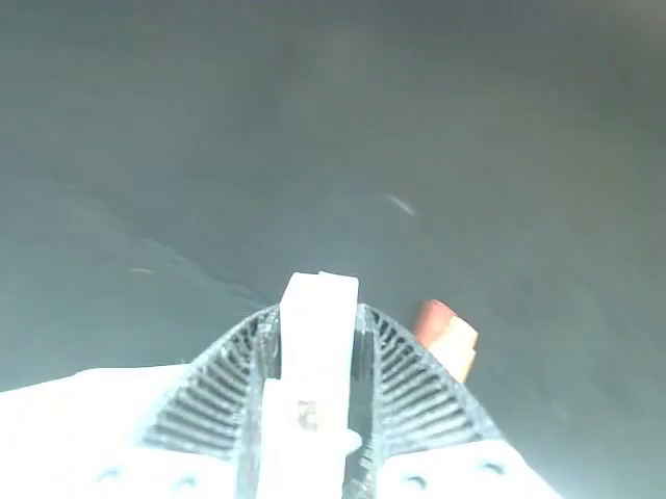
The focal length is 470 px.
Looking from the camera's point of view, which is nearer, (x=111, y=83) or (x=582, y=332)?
(x=582, y=332)

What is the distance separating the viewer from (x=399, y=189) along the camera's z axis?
0.302 metres

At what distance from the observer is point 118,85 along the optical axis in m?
0.356

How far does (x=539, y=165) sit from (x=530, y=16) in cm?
11.2

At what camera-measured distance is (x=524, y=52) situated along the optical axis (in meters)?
0.315

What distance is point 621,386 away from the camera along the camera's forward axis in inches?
9.83

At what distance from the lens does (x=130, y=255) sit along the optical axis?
316mm

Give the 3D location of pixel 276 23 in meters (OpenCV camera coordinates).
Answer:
(-0.053, -0.171, 0.354)

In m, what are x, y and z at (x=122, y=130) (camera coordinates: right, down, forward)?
(-0.164, -0.087, 0.345)

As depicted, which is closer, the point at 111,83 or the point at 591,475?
the point at 591,475

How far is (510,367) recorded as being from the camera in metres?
0.260

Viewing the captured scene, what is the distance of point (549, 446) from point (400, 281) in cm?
11.8

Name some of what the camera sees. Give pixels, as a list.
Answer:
- white block (314, 375)

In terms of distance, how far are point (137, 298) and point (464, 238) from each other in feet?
0.698

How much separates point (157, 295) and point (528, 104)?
27.1cm

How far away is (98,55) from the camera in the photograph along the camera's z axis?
1.209ft

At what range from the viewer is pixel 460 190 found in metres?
0.295
